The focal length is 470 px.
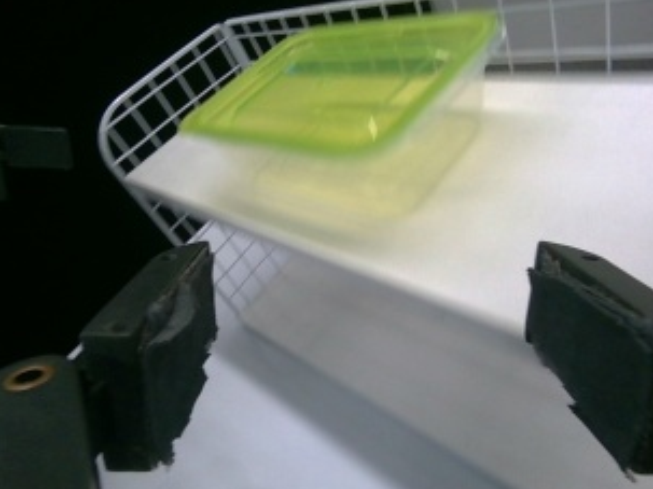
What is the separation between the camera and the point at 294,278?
1.648 feet

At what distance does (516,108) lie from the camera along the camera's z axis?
0.244 meters

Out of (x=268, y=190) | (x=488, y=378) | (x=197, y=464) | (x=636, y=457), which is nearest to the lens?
(x=636, y=457)

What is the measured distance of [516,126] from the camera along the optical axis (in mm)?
234

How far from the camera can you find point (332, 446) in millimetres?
368

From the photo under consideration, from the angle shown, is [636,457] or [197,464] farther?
[197,464]

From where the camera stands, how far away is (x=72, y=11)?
1.032 m

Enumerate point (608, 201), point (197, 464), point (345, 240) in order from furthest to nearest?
point (197, 464) > point (345, 240) > point (608, 201)

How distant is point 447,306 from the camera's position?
0.172 m

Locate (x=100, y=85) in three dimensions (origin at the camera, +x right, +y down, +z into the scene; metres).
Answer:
(-0.534, -0.377, 1.105)

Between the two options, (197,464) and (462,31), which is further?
(197,464)

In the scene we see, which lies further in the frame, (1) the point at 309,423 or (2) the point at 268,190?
(1) the point at 309,423

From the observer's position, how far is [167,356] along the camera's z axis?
0.242 feet

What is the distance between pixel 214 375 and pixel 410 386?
0.208 m

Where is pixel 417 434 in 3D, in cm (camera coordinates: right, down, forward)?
(6.8, 14.2, 34.9)

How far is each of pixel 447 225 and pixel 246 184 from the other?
0.456 ft

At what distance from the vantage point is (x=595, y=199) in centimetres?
18.5

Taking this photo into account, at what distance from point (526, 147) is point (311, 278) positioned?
304 mm

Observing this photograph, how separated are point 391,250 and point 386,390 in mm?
200

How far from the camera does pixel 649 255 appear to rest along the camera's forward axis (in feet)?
0.525

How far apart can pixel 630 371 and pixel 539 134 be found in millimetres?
179

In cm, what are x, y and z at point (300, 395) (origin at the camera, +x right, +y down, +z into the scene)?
(-2.3, 13.3, 41.4)

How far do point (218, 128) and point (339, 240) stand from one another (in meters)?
0.092
